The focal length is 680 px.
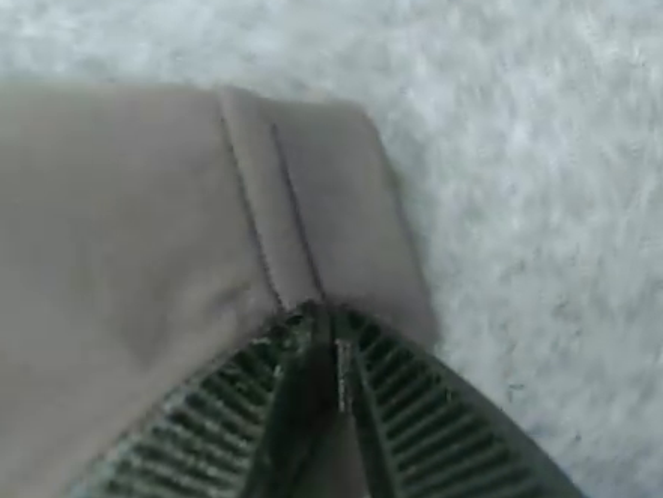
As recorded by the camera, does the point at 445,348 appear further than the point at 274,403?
Yes

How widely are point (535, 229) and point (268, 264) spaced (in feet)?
0.17

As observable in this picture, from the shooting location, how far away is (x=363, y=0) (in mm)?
128

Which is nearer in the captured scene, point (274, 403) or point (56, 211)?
point (274, 403)

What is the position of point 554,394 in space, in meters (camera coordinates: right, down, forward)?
(0.043, 0.028, 0.130)

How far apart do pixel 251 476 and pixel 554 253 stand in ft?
0.23

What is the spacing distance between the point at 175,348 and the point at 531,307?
0.221 feet

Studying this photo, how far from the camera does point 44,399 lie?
0.12m

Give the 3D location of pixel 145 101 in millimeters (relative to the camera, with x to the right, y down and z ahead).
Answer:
(-34, -27, 127)

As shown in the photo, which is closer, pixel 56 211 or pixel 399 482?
pixel 399 482

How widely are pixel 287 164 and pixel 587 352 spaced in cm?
6.8

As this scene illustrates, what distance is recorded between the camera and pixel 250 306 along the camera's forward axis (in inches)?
5.07

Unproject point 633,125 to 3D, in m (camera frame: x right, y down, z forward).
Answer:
(0.059, -0.024, 0.129)

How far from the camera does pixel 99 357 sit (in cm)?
12.7

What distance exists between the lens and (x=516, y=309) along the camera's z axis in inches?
5.10

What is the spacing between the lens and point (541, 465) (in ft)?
0.29

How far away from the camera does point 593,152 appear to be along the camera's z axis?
0.13 meters

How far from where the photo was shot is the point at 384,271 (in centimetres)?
12.7

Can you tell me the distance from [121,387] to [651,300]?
0.10 metres

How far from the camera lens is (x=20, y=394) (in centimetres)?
12.5
